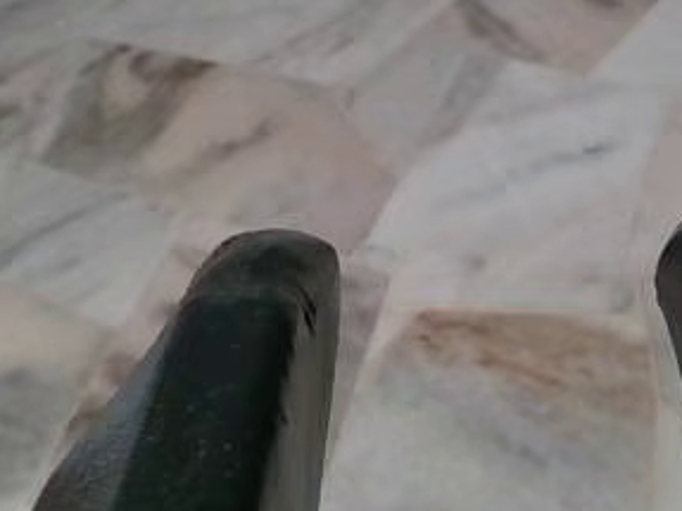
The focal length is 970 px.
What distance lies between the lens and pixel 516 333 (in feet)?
3.322

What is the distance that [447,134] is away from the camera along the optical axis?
1.266m

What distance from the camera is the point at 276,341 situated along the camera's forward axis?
7.6 centimetres

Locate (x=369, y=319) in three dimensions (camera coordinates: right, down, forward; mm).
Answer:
(34, 71, 1072)

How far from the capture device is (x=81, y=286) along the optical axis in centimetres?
121.3

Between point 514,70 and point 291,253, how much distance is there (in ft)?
4.232

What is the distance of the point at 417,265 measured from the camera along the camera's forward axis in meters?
1.112

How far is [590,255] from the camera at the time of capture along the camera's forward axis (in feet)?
3.489

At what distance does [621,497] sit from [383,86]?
0.711 metres

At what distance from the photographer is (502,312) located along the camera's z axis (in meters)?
1.037

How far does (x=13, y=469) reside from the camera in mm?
1038

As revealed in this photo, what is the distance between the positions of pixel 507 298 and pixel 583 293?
0.083 meters

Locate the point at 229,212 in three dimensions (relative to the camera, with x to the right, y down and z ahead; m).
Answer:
(-0.139, -0.054, 1.248)

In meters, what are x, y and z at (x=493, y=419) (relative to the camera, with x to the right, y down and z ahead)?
(0.151, 0.162, 0.950)

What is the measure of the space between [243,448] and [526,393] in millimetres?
926

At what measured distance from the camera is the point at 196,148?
136.4 centimetres
